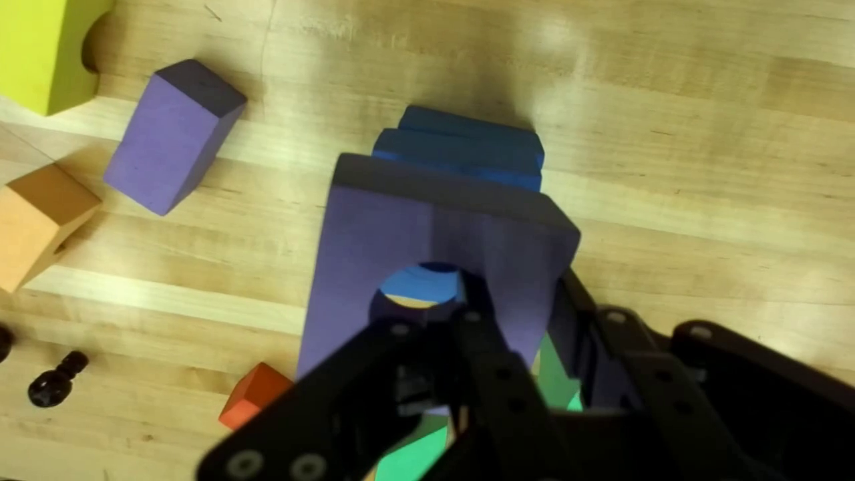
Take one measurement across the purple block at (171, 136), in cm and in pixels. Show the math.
Real size ≈ 8.3 cm
Opposite edges: (135, 200), (210, 70)
Size in the image = √((210 − 135)² + (200 − 70)²) = 150 px
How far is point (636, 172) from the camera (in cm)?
27.9
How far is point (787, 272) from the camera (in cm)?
30.1
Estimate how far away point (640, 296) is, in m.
0.32
